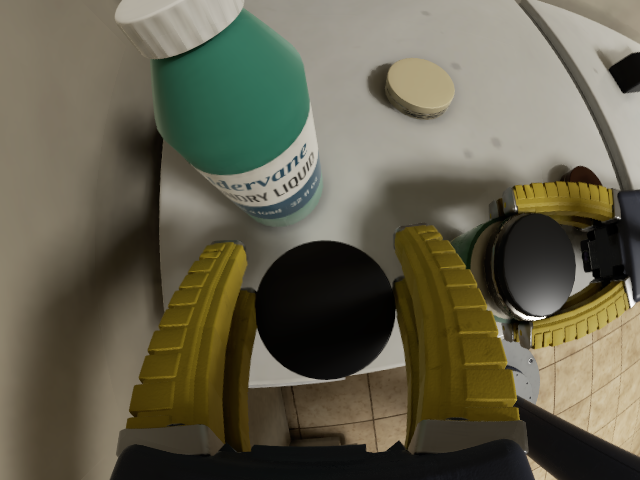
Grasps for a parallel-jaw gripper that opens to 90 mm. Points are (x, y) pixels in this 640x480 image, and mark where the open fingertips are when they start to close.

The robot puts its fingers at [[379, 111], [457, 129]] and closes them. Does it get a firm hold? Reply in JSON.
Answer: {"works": false, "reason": "slips"}

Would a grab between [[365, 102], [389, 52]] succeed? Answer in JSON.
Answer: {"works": false, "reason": "slips"}

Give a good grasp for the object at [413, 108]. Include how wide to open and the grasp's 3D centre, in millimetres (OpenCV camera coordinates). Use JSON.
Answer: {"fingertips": [[379, 78], [455, 107]], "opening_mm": 90, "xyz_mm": [107, -162, 272]}

